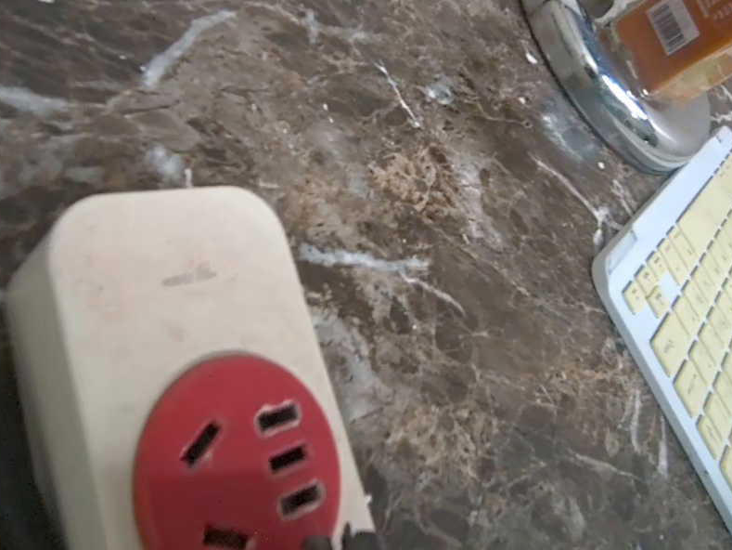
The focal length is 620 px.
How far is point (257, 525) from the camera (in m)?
0.096
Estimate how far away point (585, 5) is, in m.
0.298
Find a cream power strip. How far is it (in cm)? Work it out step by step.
Pixel: (185, 418)
Opposite edges: (56, 504), (347, 445)
Size in the image = √((347 − 56)² + (504 − 445)²) = 297 px
Real size ≈ 4.7 cm
Depth = focal length × real size / size in the image = 620 × 4.7 / 297 = 9.8 cm
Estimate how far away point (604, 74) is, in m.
0.286
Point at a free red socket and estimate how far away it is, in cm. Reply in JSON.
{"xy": [234, 464], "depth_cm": 9.8}
